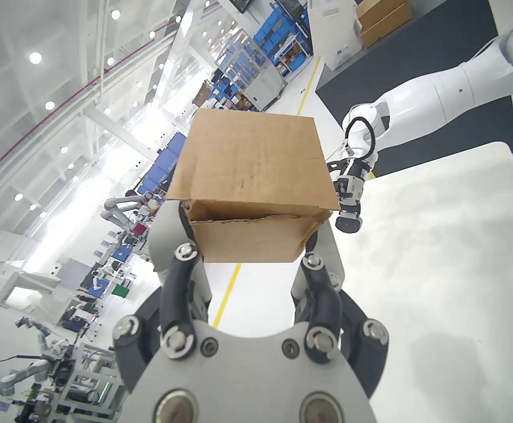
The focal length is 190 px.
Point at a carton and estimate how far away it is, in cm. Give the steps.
Pixel: (248, 160)
Edge pixels: (171, 184), (336, 192)
Size in the image = √((336 − 171)² + (192 − 184)²) = 165 px
Actual size ≈ 7.9 cm
Depth = focal length × actual size ÷ size in the image = 190 × 7.9 ÷ 165 = 9.1 cm
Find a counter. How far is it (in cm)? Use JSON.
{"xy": [441, 240], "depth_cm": 44.7}
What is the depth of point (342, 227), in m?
0.47
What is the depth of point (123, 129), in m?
6.08
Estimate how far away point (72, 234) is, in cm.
642.6
